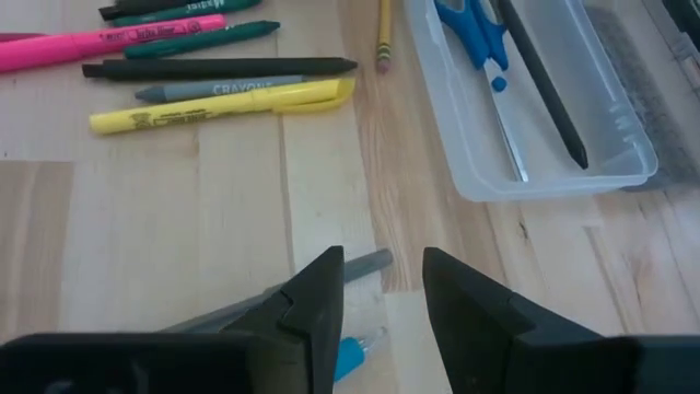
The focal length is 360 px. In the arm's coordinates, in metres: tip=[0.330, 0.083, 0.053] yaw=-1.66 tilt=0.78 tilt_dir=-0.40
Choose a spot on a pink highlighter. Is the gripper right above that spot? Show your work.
Pink highlighter: pixel (104, 46)
Where the gripper would land: (329, 289)
Error right in the picture ≈ -0.123 m
Error up in the picture ≈ 0.115 m
Picture right, in the arm's axes = (cos(yaw), sin(yaw)) = (cos(-1.66), sin(-1.66)) = (-0.089, -0.996)
Picture up, in the arm's axes = (-sin(yaw), cos(yaw)) = (0.996, -0.089)
Move = error right × picture right + error up × picture up = -0.123 × (-0.089, -0.996) + 0.115 × (0.996, -0.089) = (0.125, 0.112) m
Goal = tip + move = (0.330, 0.083) + (0.125, 0.112) = (0.455, 0.195) m
Length of the move = √(0.125² + 0.112²) = 0.168 m
Lined up (within 0.02 m)? 0.168 ≥ 0.02, so no
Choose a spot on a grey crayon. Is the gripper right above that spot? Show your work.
Grey crayon: pixel (361, 264)
Where the gripper would land: (329, 289)
Error right in the picture ≈ 0.015 m
Error up in the picture ≈ 0.013 m
Picture right, in the arm's axes = (cos(yaw), sin(yaw)) = (cos(-1.66), sin(-1.66)) = (-0.089, -0.996)
Picture up, in the arm's axes = (-sin(yaw), cos(yaw)) = (0.996, -0.089)
Move = error right × picture right + error up × picture up = 0.015 × (-0.089, -0.996) + 0.013 × (0.996, -0.089) = (0.012, -0.016) m
Goal = tip + move = (0.330, 0.083) + (0.012, -0.016) = (0.342, 0.067) m
Length of the move = √(0.012² + (-0.016)²) = 0.02000 m
Lined up (within 0.02 m)? 0.02000 ≥ 0.02, so no
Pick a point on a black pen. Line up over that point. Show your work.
Black pen: pixel (541, 82)
Where the gripper would land: (329, 289)
Error right in the picture ≈ 0.149 m
Error up in the picture ≈ 0.151 m
Picture right, in the arm's axes = (cos(yaw), sin(yaw)) = (cos(-1.66), sin(-1.66)) = (-0.089, -0.996)
Picture up, in the arm's axes = (-sin(yaw), cos(yaw)) = (0.996, -0.089)
Move = error right × picture right + error up × picture up = 0.149 × (-0.089, -0.996) + 0.151 × (0.996, -0.089) = (0.137, -0.162) m
Goal = tip + move = (0.330, 0.083) + (0.137, -0.162) = (0.467, -0.079) m
Length of the move = √(0.137² + (-0.162)²) = 0.212 m
Lined up already (within 0.02 m)? 0.212 ≥ 0.02, so no
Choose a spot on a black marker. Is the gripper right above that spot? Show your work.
Black marker: pixel (219, 68)
Where the gripper would land: (329, 289)
Error right in the picture ≈ -0.068 m
Error up in the picture ≈ 0.116 m
Picture right, in the arm's axes = (cos(yaw), sin(yaw)) = (cos(-1.66), sin(-1.66)) = (-0.089, -0.996)
Picture up, in the arm's axes = (-sin(yaw), cos(yaw)) = (0.996, -0.089)
Move = error right × picture right + error up × picture up = -0.068 × (-0.089, -0.996) + 0.116 × (0.996, -0.089) = (0.122, 0.057) m
Goal = tip + move = (0.330, 0.083) + (0.122, 0.057) = (0.452, 0.140) m
Length of the move = √(0.122² + 0.057²) = 0.135 m
Lined up (within 0.02 m)? 0.135 ≥ 0.02, so no
